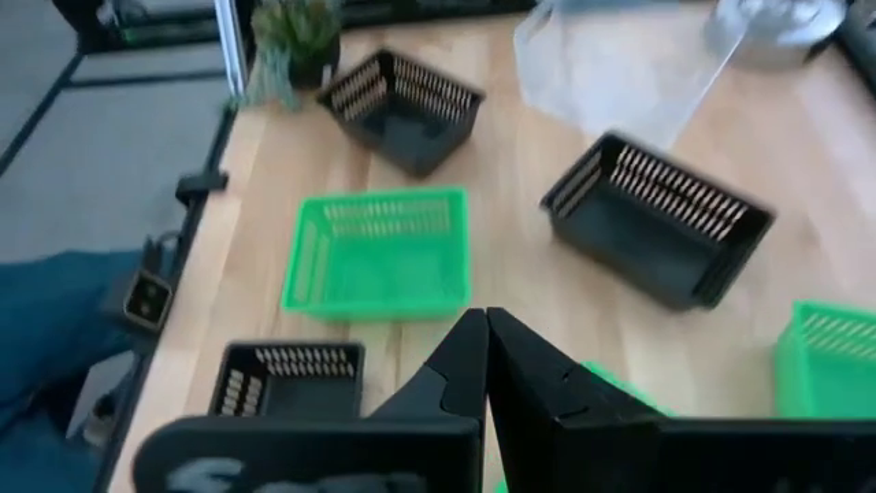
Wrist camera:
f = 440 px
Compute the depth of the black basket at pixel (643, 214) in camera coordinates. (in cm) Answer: Somewhere near 41.7cm.
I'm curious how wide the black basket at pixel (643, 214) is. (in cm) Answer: Looks like 15.4cm.
